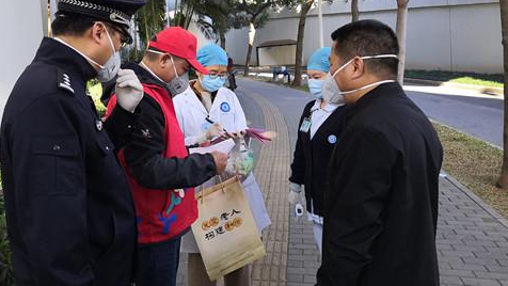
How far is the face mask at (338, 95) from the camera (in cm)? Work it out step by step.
Endpoints: (322, 92), (397, 58)
Actual span ≈ 24.7 cm
Apparent span = √((397 − 322)² + (92 − 58)²) = 82 px
Focal length ≈ 500 px
Distance = focal length × actual span / apparent span = 500 × 24.7 / 82 = 150.6 cm
